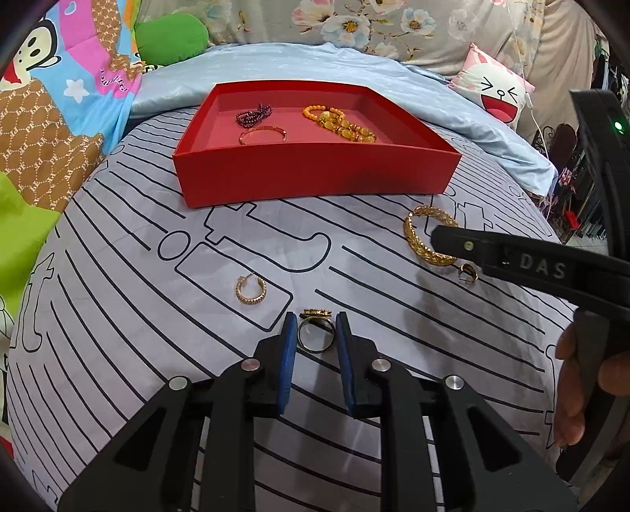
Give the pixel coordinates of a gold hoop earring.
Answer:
(251, 289)

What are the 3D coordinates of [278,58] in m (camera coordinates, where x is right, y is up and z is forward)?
(-0.106, 0.576, 0.525)

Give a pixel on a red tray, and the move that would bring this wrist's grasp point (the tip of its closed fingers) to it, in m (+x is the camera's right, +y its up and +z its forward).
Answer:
(315, 173), offset (0.000, 0.096, 0.043)

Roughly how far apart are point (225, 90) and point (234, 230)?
26.7 cm

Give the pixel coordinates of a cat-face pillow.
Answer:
(500, 98)

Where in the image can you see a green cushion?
(169,38)

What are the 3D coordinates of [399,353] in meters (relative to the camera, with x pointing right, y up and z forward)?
(0.048, -0.055, 0.124)

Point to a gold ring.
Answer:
(315, 336)

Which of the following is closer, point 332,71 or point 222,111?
point 222,111

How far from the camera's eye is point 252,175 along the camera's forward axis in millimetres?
162

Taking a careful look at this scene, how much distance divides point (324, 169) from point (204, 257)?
10.6 centimetres

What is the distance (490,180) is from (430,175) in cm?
17.5

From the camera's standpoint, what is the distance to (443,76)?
2.712ft

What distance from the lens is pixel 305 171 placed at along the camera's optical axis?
0.558 ft

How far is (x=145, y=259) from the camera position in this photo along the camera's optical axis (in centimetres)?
13.9

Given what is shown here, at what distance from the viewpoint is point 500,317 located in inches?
5.63

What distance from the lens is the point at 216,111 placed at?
0.918 feet

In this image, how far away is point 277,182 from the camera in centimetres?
17.2

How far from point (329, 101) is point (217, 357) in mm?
381

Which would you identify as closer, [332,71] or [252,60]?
[332,71]

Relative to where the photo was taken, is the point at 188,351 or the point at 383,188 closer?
the point at 188,351

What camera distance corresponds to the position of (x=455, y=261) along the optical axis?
0.554 feet
